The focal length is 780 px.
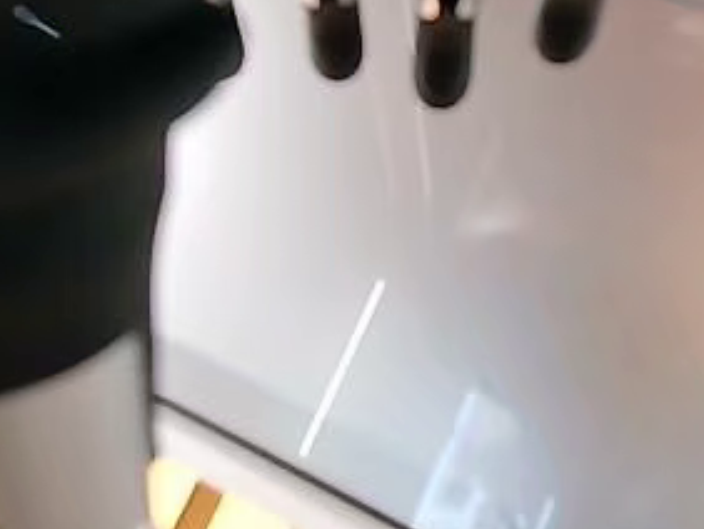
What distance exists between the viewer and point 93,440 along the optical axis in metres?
0.077

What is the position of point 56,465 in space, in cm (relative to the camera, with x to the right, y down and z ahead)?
(-2.9, 2.0, 7.6)

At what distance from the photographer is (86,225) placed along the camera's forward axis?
2.61 inches

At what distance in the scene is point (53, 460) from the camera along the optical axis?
7.6 cm

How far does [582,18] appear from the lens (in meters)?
0.169

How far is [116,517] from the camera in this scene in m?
0.085

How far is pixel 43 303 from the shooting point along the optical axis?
0.068m

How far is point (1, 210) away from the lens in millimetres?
62

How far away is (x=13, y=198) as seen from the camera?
6.2 cm

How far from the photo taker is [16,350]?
0.069m

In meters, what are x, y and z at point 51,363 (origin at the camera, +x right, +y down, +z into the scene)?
(-0.027, 0.009, 0.071)

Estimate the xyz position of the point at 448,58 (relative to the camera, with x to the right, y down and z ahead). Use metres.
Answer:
(0.023, -0.048, 0.185)
